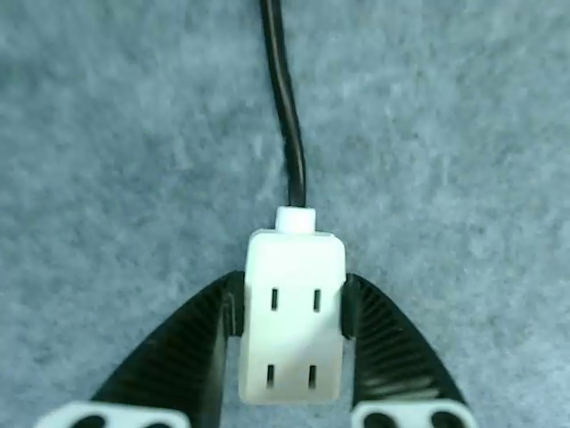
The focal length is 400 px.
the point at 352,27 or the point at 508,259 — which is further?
the point at 508,259

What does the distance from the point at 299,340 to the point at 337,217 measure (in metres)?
0.040

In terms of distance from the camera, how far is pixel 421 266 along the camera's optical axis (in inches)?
5.63

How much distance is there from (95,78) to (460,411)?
0.111 meters

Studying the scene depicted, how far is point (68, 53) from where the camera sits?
9.8 cm

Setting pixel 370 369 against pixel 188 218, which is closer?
pixel 370 369

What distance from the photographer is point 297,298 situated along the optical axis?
0.119 m

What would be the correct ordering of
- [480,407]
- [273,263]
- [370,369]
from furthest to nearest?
[480,407]
[273,263]
[370,369]

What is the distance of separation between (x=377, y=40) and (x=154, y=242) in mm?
88

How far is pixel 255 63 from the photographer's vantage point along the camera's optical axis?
10.3 cm

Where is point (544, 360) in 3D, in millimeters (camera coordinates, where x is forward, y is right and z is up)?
(178, 111, -64)

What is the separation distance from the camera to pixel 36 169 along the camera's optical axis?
112 millimetres

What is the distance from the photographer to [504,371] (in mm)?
179

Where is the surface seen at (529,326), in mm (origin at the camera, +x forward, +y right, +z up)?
(165, 96, -46)

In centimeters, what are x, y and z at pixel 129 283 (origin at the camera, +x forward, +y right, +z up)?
(13.4, -5.5, -2.3)

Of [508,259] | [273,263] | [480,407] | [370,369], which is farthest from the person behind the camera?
[480,407]

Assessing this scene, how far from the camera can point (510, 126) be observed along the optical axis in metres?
0.119

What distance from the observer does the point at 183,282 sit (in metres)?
0.137

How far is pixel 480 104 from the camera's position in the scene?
0.378ft

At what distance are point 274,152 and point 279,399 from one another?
0.073 meters

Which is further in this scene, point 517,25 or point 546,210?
point 546,210

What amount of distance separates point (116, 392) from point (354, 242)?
83 mm

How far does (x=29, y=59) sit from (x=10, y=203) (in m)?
0.043
